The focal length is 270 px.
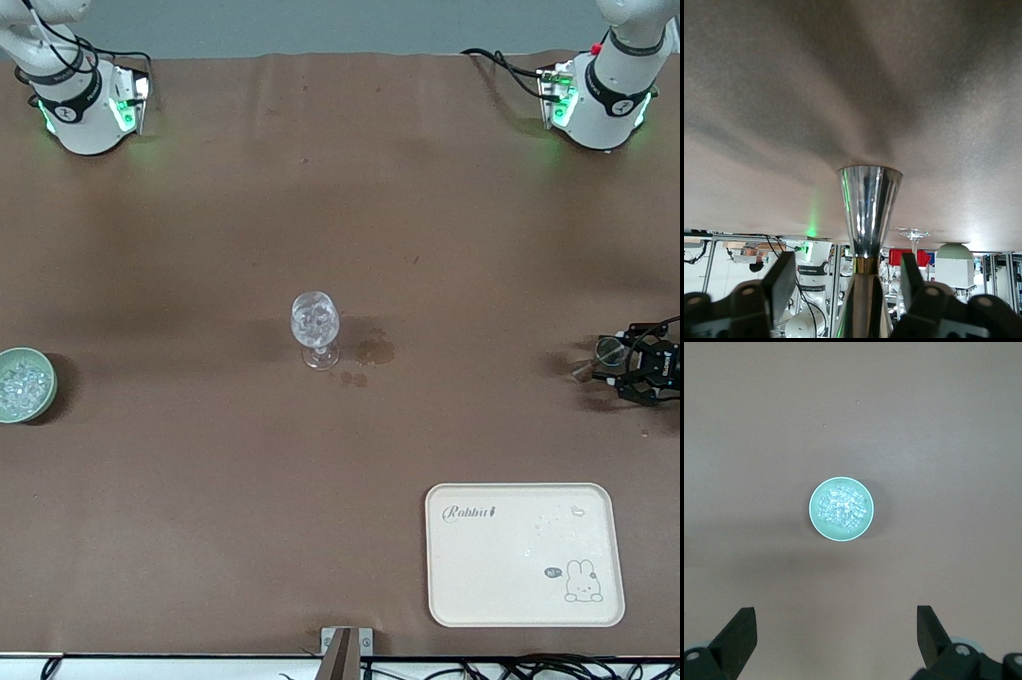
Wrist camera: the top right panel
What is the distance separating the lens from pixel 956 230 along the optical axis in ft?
1.614

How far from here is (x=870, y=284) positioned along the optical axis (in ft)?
0.467

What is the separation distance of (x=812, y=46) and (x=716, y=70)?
0.100ft

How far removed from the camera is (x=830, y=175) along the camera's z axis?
0.176 metres

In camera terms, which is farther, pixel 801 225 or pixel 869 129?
pixel 801 225

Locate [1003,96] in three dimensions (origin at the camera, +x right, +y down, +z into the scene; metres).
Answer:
(0.044, -0.021, 0.078)

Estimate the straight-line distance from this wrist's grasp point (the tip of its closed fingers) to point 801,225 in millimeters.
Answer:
429

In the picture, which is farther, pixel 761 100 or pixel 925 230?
pixel 925 230

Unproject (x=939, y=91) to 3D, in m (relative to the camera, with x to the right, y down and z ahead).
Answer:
(0.025, -0.022, 0.079)

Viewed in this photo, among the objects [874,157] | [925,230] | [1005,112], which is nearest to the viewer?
[1005,112]

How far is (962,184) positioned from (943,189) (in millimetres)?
18

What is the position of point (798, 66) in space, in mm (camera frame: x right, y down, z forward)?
(-14, -27, 72)

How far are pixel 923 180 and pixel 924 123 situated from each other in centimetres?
8.1

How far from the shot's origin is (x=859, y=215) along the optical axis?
157mm

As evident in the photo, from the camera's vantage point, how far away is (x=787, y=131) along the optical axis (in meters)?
0.113

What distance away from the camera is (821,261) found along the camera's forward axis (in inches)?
45.12

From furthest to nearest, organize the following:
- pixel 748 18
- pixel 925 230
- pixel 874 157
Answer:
1. pixel 925 230
2. pixel 874 157
3. pixel 748 18

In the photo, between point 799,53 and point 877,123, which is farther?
point 877,123

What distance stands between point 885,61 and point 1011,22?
0.092 feet

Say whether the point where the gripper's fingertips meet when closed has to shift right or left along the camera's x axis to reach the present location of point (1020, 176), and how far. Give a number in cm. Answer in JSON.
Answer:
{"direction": "right", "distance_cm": 10.0}

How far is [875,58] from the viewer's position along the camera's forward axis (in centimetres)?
6.8

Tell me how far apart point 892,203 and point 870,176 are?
26 mm

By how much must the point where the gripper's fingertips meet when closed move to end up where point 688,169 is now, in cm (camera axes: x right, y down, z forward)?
(-10.4, -6.4, 1.8)

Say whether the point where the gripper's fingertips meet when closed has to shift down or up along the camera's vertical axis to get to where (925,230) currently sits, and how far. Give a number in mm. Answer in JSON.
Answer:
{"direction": "down", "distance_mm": 56}

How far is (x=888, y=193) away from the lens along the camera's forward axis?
0.159 m

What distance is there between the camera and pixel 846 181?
0.525ft
